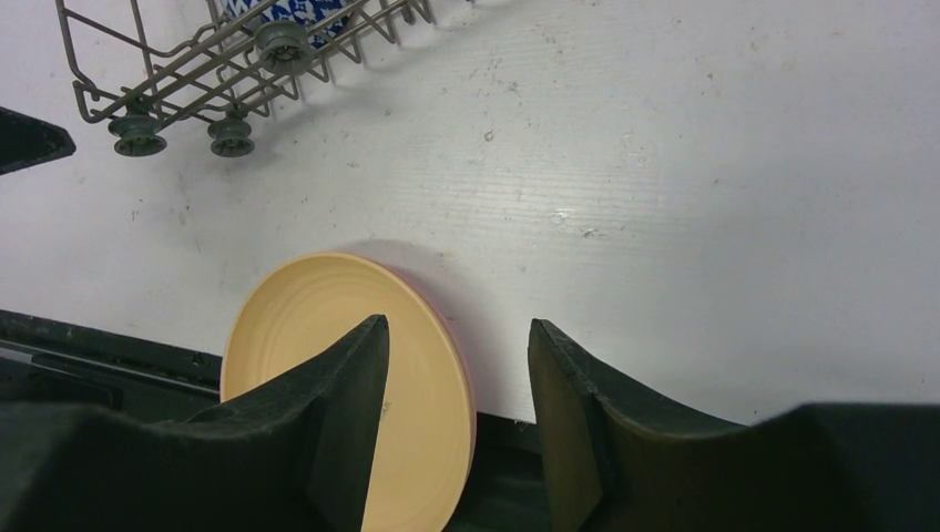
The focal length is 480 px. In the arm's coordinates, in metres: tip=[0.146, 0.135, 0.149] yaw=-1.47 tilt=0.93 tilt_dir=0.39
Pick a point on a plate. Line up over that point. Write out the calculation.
Plate: pixel (327, 288)
Where the gripper would land: (551, 296)
Gap right in the picture ≈ -0.150 m
Gap up in the picture ≈ 0.003 m
Picture right, in the arm's axes = (cos(yaw), sin(yaw)) = (cos(-1.47), sin(-1.47)) = (0.101, -0.995)
Picture up, in the arm's axes = (-sin(yaw), cos(yaw)) = (0.995, 0.101)
Move = gap right * picture right + gap up * picture up = -0.150 * (0.101, -0.995) + 0.003 * (0.995, 0.101) = (-0.012, 0.150) m
Target = tip + move = (0.146, 0.135) + (-0.012, 0.150) = (0.134, 0.285) m
Distance to move = sqrt((-0.012)^2 + 0.150^2) = 0.150 m
Lined up already (within 0.02 m)? 0.150 >= 0.02, so no
